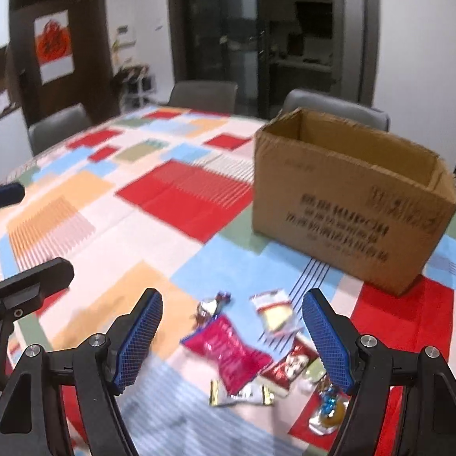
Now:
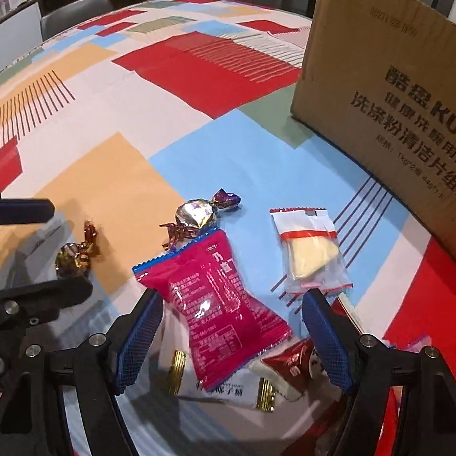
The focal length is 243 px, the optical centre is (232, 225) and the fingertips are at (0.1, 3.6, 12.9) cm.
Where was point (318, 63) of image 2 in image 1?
[262, 199]
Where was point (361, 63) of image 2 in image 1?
[286, 195]
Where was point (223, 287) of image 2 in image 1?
[231, 340]
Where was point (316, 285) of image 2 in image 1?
[283, 332]
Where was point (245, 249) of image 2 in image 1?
[238, 321]
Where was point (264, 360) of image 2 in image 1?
[262, 374]
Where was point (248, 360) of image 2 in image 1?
[252, 377]
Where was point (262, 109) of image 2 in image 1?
[233, 230]
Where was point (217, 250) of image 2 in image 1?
[224, 324]
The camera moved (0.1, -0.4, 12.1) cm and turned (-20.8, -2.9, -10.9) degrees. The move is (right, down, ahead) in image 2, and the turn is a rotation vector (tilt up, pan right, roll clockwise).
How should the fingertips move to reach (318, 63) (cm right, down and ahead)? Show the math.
Match in image 1: (262, 199)
Lens distortion: too large to triangulate
Depth ≈ 14.8 cm
Right of the camera ≈ 6.6 cm
Down from the camera ≈ -12.4 cm
Offset = (right, down, depth) - fingertips = (6.6, -12.4, 14.8) - (0.1, 3.6, 12.9) = (6.5, -16.0, 1.9) cm
If I closed now, would that point be between the fingertips? no
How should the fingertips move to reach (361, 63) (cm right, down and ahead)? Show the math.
Match in image 1: (286, 195)
Lens distortion: too large to triangulate
Depth ≈ 12.3 cm
Right of the camera ≈ 8.9 cm
Down from the camera ≈ -11.2 cm
Offset = (right, down, depth) - fingertips = (8.9, -11.2, 12.3) - (0.1, 3.6, 12.9) = (8.8, -14.8, -0.6) cm
If I closed now, would that point be between the fingertips? no
